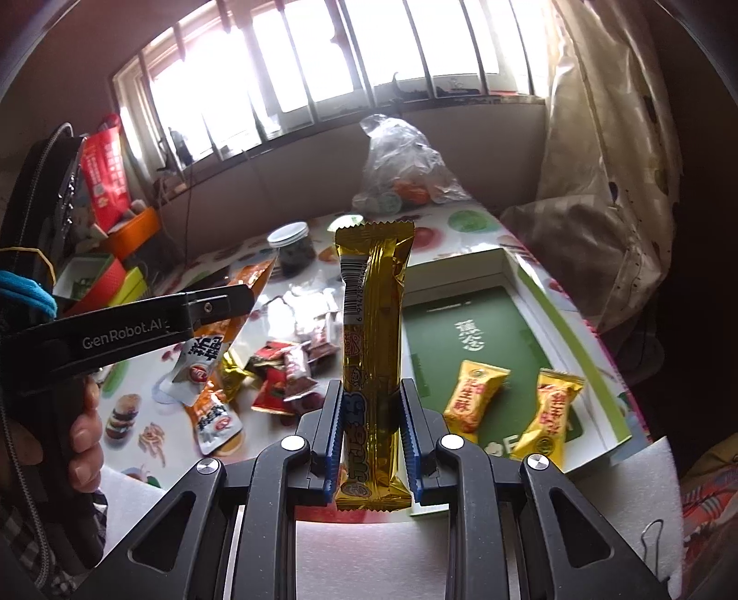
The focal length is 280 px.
What depth does the camera see the gold bar at (373, 360) at? Answer in a sentence.
From where the picture was taken, the gold bar at (373, 360) is about 0.102 m away.
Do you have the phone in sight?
no
